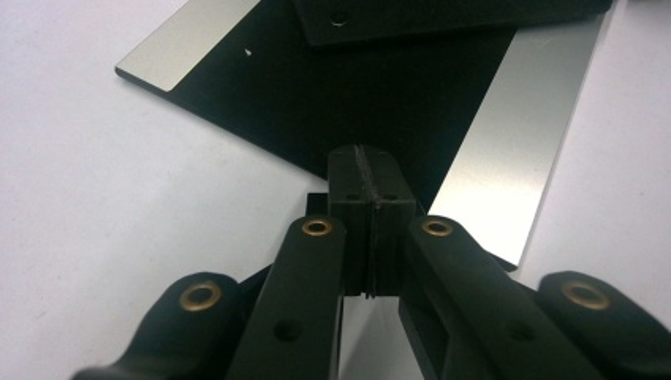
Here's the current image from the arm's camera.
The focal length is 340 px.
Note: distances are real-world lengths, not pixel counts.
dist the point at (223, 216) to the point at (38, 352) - 0.059m
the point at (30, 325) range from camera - 0.095m
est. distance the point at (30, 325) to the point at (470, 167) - 0.139m
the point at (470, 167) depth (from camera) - 0.115m
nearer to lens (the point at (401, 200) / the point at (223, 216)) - the point at (401, 200)
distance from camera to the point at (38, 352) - 0.092m
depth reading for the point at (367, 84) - 0.128m
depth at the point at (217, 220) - 0.108m
